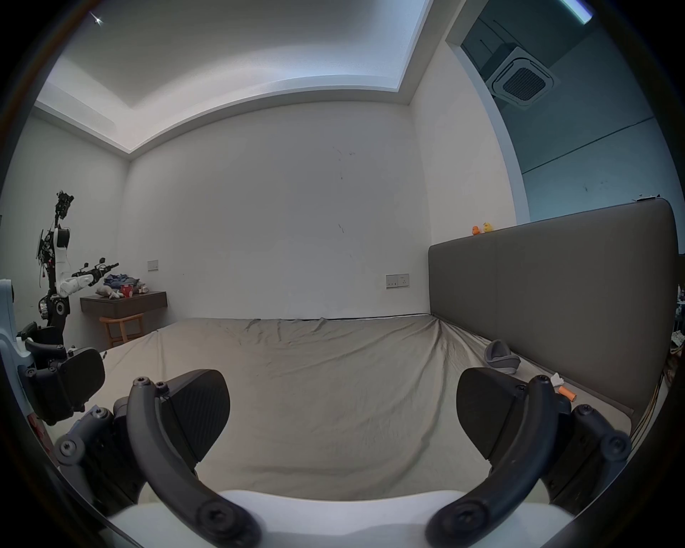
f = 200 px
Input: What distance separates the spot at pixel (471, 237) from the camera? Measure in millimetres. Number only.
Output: 871
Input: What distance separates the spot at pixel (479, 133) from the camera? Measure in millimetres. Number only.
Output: 696
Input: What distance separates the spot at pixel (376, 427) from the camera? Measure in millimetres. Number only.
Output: 381
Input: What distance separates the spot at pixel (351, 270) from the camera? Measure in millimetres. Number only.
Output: 1422
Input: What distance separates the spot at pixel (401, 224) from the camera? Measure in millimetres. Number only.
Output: 1418
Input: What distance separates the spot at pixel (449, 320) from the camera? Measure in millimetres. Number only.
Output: 1107
